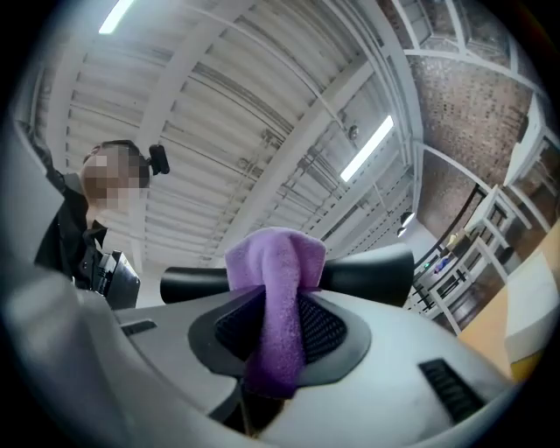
Prompt: Does point (224, 139) lie beyond 10 ft of the camera? Yes or no?
Response: No.

Prompt: Does point (383, 193) lie beyond 6 ft of the camera? Yes or no?
Response: Yes.

Prompt: Does point (169, 210) lie beyond 4 ft of the camera? Yes or no?
Response: Yes.

Prompt: Does point (281, 180) lie beyond 3 ft of the camera? Yes or no?
Response: Yes.

Prompt: Does point (265, 182) lie beyond 7 ft of the camera? Yes or no?
Response: No.

